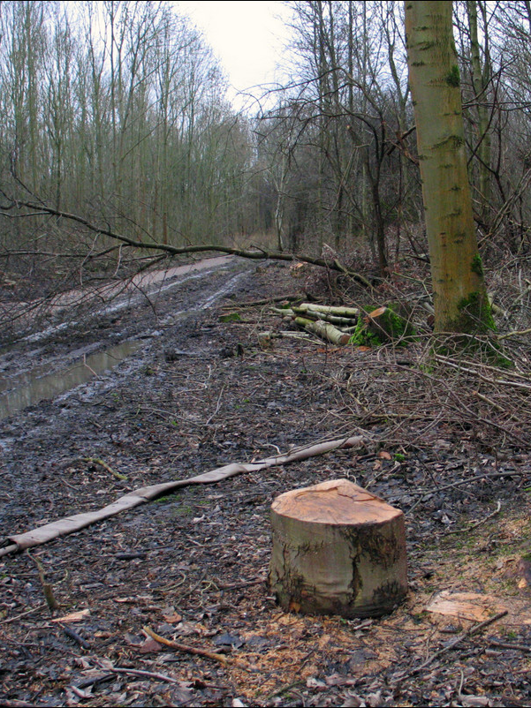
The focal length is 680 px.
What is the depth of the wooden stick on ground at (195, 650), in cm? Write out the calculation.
Opposite edges: (143, 631), (252, 670)
Actual size ≈ 42.2 cm
Size in the image = √((252 − 143)² + (670 − 631)²) = 116 px
Distance = focal length × actual size ÷ size in the image = 680 × 42.2 ÷ 116 = 247.4 cm
